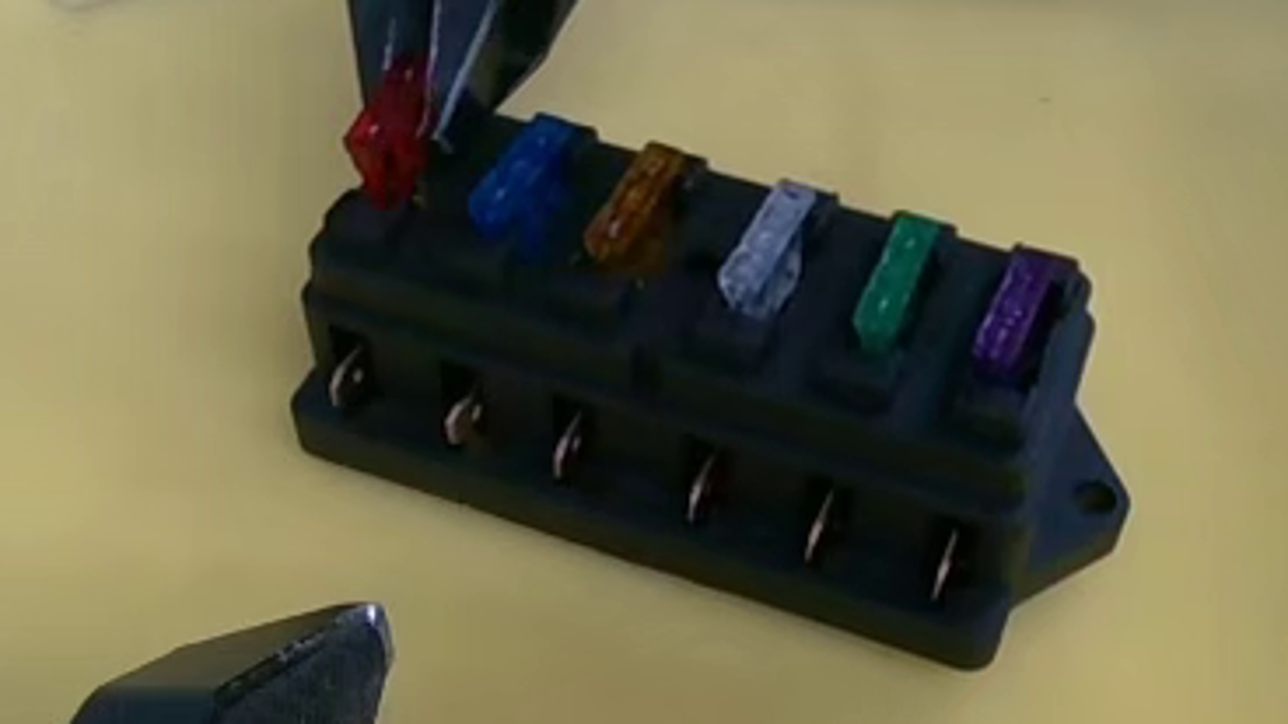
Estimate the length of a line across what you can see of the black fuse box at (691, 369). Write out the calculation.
Actual size ≈ 10.7 cm
Opposite edges: (314, 254), (1124, 501)
Size in pixels = √((1124 − 314)² + (501 − 254)²) = 847 px
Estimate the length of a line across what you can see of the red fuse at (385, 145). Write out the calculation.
Actual size ≈ 1.6 cm
Opposite edges: (385, 75), (385, 208)
Size in pixels = 208 − 75 = 133 px
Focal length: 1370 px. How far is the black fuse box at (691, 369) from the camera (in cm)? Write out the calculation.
Depth = focal length × actual size / size in pixels = 1370 × 10.7 / 847 = 17.3 cm
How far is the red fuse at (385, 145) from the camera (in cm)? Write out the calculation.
Depth = focal length × actual size / size in pixels = 1370 × 1.6 / 133 = 16.5 cm
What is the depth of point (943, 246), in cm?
16.8
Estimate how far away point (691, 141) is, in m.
0.23
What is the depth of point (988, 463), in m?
0.15
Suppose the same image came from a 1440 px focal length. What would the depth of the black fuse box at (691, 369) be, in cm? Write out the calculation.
Depth = focal length × actual size / size in pixels = 1440 × 10.7 / 847 = 18.2 cm
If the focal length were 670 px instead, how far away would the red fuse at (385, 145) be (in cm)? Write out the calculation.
Depth = focal length × actual size / size in pixels = 670 × 1.6 / 133 = 8.1 cm
